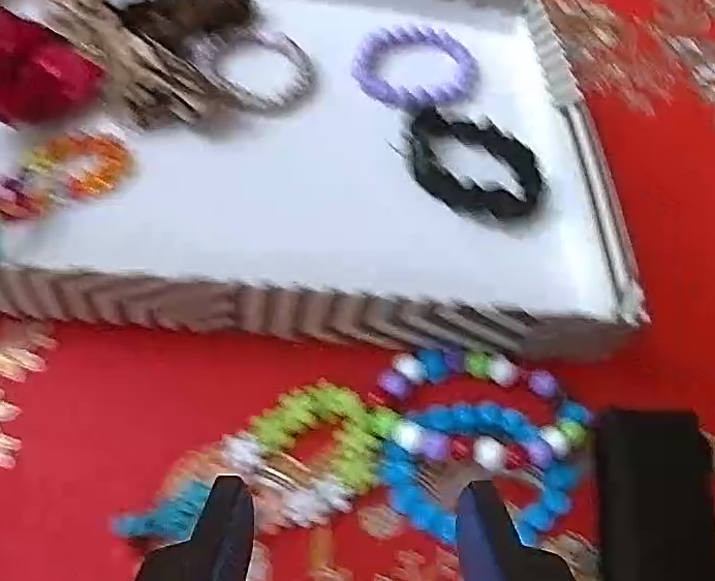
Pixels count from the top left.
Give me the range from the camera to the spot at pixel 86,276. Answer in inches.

7.4 in.

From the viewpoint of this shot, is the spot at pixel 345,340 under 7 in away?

No.

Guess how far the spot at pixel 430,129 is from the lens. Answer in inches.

11.5 in.

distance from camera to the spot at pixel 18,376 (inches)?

8.1 in.

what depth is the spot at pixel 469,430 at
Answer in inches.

8.6 in.

